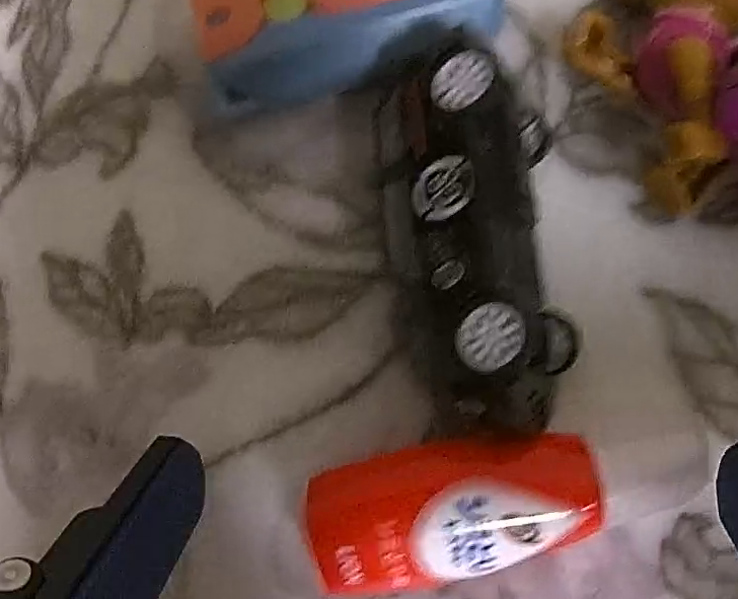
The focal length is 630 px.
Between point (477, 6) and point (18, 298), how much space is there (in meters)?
0.124

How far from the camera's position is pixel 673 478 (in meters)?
0.113

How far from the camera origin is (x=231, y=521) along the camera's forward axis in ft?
0.397

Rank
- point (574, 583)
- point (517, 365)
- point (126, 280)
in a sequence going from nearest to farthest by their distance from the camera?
point (517, 365) < point (574, 583) < point (126, 280)

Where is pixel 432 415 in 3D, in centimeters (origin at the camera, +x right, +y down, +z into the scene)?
(1.2, 2.3, 12.0)

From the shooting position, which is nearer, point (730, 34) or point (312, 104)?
point (730, 34)

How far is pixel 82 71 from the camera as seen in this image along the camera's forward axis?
0.144m

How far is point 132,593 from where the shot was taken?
8.8cm

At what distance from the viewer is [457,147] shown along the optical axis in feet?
0.324

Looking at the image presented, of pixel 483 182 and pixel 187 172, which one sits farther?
pixel 187 172

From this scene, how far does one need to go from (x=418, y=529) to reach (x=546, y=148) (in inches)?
3.18

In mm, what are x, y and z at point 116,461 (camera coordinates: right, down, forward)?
(-56, 35, 126)

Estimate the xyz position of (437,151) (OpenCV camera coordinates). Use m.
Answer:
(0.011, -0.024, 0.101)

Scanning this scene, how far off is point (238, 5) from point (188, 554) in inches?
4.54

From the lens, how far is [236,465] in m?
0.123

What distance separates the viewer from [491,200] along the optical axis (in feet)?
0.318

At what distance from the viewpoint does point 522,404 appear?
0.314 feet

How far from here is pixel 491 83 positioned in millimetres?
96

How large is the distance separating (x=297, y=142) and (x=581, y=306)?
70mm

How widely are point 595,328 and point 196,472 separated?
0.278 ft

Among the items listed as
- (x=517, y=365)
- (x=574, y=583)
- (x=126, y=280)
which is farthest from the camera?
(x=126, y=280)

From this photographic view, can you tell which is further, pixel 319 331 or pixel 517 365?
pixel 319 331

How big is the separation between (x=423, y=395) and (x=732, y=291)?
0.070 metres
